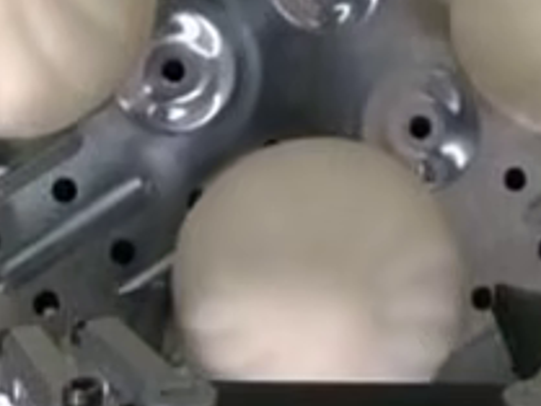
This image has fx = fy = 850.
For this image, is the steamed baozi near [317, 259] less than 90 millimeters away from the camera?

no

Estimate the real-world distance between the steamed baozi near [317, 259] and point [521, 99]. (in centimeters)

7.0 centimeters

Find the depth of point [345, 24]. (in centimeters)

23.8 centimeters

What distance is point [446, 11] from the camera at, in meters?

0.240 meters

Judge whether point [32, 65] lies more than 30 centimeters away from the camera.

no

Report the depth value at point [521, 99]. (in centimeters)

22.4 centimeters

